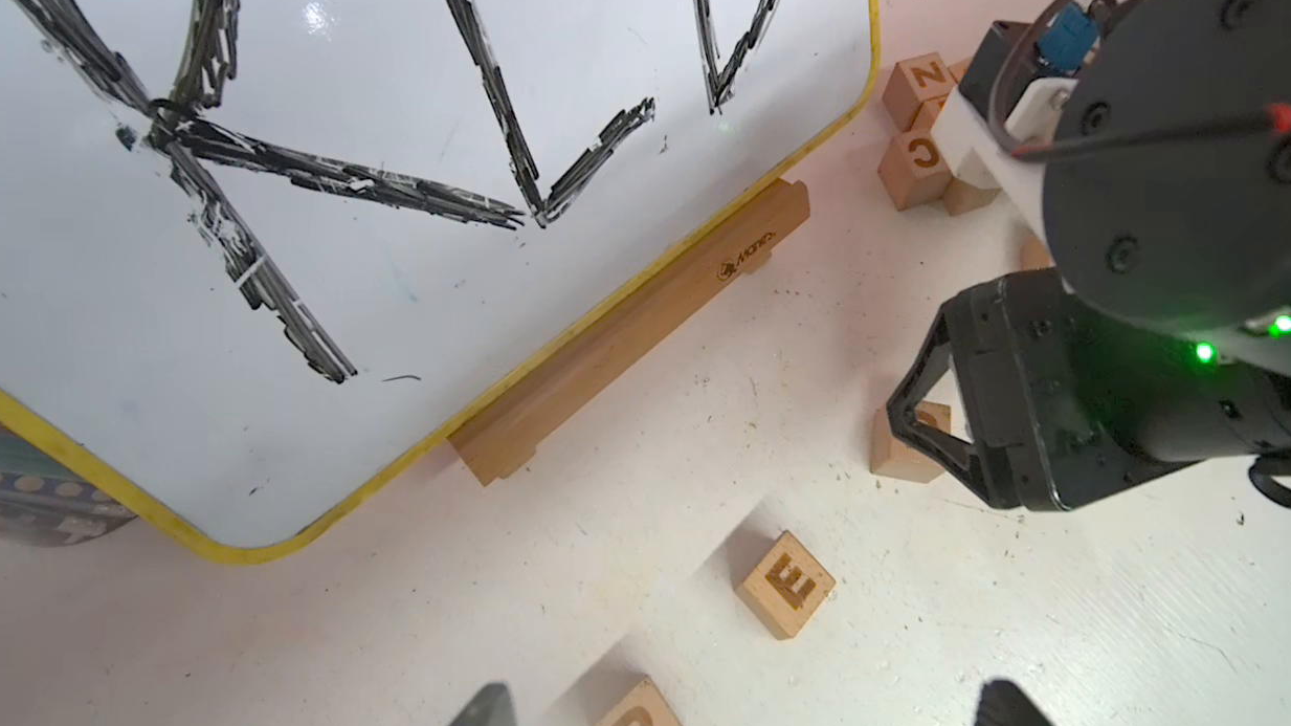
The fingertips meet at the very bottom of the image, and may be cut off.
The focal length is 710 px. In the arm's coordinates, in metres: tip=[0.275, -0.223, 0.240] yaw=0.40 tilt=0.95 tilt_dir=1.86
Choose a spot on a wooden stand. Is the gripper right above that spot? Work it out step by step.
Wooden stand: at (495, 439)
Spot straight below the gripper: (668, 713)
Error right in the picture ≈ -0.074 m
Error up in the picture ≈ 0.090 m
Picture right, in the arm's axes = (cos(yaw), sin(yaw)) = (cos(0.40), sin(0.40)) = (0.921, 0.389)
Picture up, in the arm's axes = (-sin(yaw), cos(yaw)) = (-0.389, 0.921)
Move = error right · picture right + error up · picture up = -0.074 · (0.921, 0.389) + 0.090 · (-0.389, 0.921) = (-0.103, 0.054) m
New position = tip + move = (0.275, -0.223) + (-0.103, 0.054) = (0.172, -0.169) m
Length of the move = √((-0.103)² + 0.054²) = 0.116 m
Lined up (within 0.02 m)? 0.116 ≥ 0.02, so no
